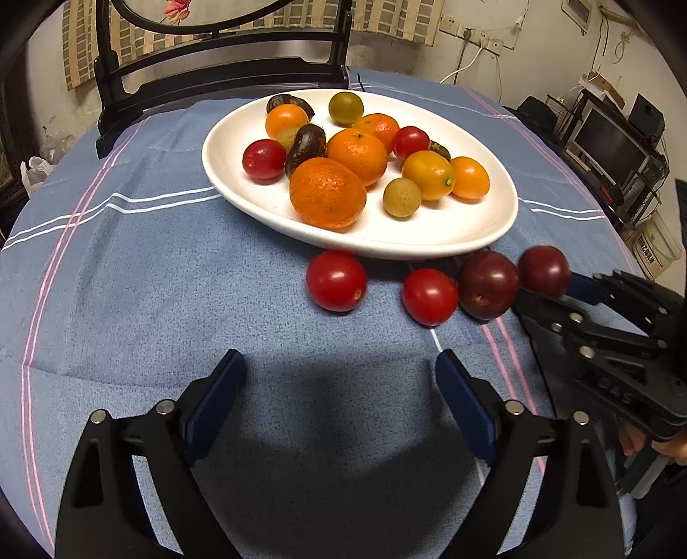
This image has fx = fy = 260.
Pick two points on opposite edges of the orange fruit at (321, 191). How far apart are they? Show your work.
Physical span ≈ 4.3 cm
Opposite edges: (290, 181), (364, 206)
Apparent span = √((364 − 290)² + (206 − 181)²) = 78 px
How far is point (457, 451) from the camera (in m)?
0.101
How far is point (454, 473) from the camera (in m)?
0.094
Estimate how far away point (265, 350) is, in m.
0.120
